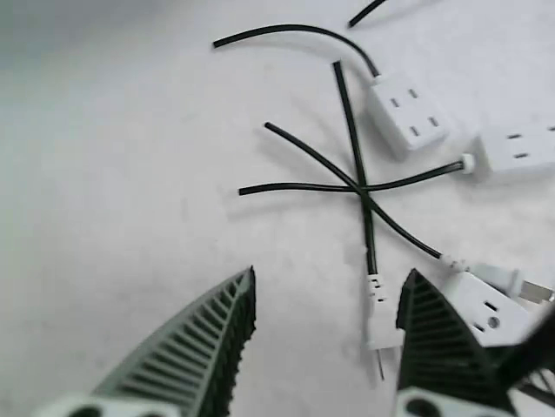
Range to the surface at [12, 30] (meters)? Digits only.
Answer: 0.300
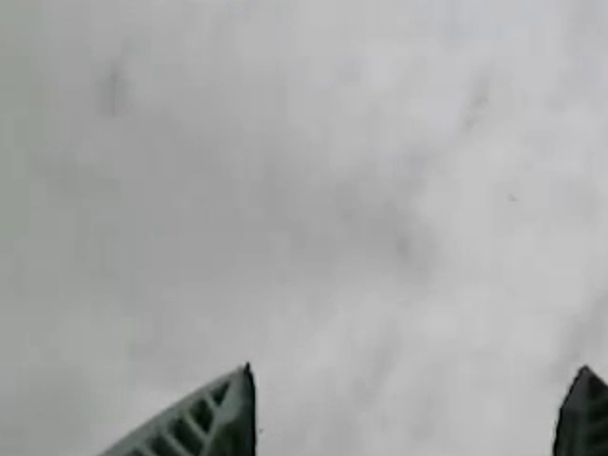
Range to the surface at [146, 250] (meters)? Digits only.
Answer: 0.159
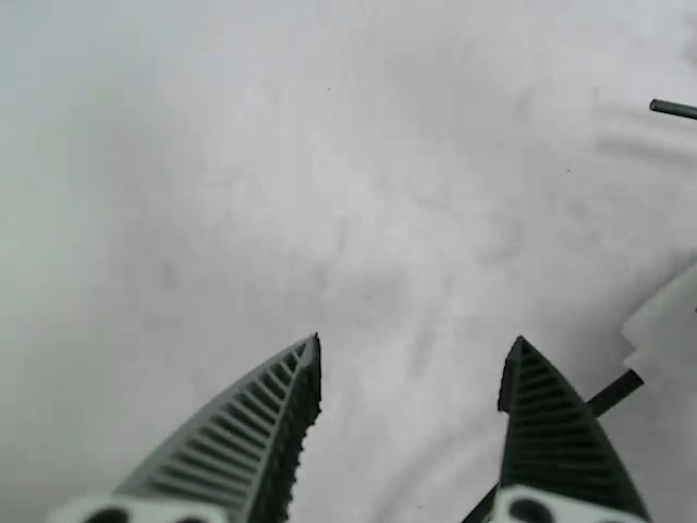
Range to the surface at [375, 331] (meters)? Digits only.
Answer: 0.172
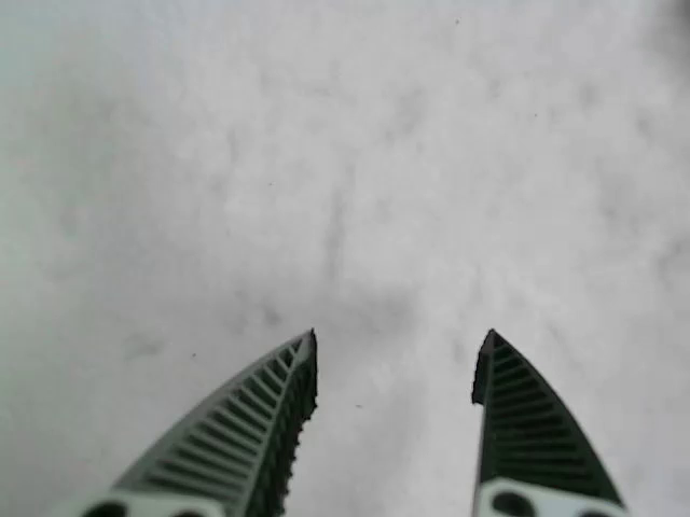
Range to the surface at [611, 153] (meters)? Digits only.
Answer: 0.145
